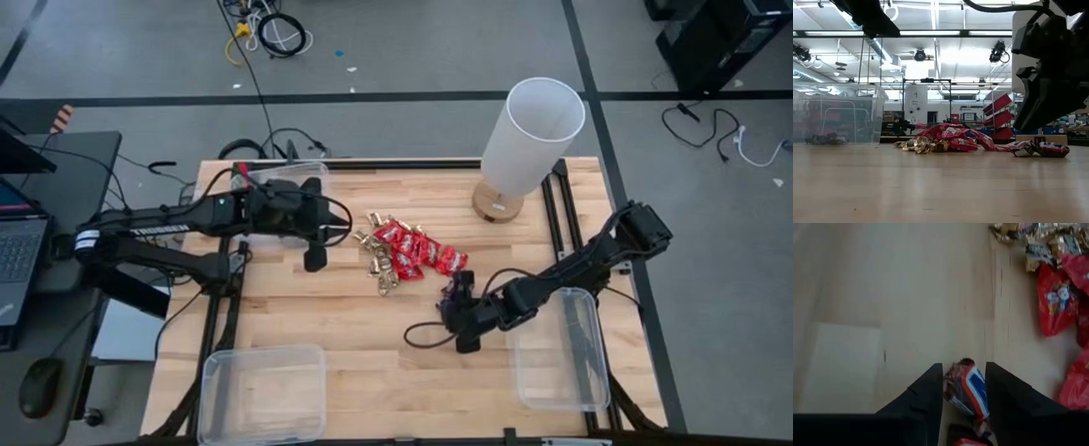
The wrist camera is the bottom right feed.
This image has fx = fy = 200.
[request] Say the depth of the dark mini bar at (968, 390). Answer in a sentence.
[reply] From the viewpoint of this photo, the dark mini bar at (968, 390) is 13.1 cm away.
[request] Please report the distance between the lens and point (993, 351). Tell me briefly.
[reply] Point (993, 351) sits 16.5 cm from the camera.
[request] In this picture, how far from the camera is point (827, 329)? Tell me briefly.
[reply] The picture puts point (827, 329) at a depth of 13.4 cm.
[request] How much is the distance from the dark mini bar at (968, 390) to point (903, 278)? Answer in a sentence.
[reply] In the real scene, the dark mini bar at (968, 390) and point (903, 278) are separated by 9.8 cm, point to point.
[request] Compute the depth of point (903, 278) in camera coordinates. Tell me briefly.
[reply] The depth of point (903, 278) is 15.8 cm.
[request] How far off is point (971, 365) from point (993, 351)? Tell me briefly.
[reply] As the crow flies, point (993, 351) to point (971, 365) is 3.5 cm.
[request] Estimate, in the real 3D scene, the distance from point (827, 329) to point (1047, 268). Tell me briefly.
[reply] From point (827, 329) to point (1047, 268) it is 18.7 cm.
